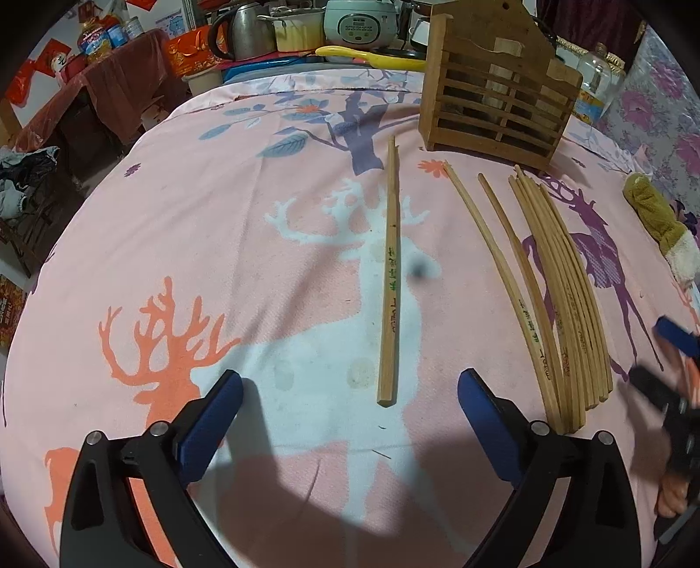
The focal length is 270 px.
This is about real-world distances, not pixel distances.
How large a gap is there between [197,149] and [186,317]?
204mm

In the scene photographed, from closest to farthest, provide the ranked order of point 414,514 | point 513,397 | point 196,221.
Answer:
point 414,514, point 513,397, point 196,221

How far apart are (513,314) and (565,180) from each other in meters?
0.223

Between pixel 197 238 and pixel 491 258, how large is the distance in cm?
18.8

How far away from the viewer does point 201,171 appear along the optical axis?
0.193 meters

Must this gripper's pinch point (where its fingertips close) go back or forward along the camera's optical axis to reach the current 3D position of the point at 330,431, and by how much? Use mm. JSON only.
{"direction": "back", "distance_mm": 29}

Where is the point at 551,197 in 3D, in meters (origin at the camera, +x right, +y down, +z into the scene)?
(0.194, -0.097, 0.195)

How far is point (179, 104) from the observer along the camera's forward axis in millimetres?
1290

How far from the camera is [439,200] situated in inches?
6.86

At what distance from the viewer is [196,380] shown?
109 millimetres

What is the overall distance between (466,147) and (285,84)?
0.303 meters

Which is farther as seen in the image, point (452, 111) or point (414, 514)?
point (452, 111)

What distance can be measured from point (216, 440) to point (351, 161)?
0.202 metres

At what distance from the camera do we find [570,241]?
16.1cm

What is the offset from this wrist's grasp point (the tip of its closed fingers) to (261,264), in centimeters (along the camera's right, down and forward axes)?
(-4.9, -5.3, 1.2)

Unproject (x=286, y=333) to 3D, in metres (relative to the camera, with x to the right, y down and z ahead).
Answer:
(-0.030, 0.017, 0.123)

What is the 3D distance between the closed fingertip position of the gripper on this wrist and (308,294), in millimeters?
42

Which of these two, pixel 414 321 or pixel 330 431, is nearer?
pixel 330 431

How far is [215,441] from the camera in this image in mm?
77

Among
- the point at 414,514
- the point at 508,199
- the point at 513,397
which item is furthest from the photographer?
the point at 508,199

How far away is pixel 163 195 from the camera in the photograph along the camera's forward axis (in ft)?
0.588

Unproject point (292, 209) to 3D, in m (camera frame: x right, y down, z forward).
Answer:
(-0.038, -0.057, 0.164)

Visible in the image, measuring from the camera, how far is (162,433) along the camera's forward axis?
0.198 feet

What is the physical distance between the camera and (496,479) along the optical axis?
0.090 m

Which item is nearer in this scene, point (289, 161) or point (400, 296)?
point (400, 296)

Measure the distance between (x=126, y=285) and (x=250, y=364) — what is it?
0.368 ft

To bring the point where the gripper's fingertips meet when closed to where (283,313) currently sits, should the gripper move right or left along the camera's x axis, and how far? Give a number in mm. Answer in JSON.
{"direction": "left", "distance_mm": 33}
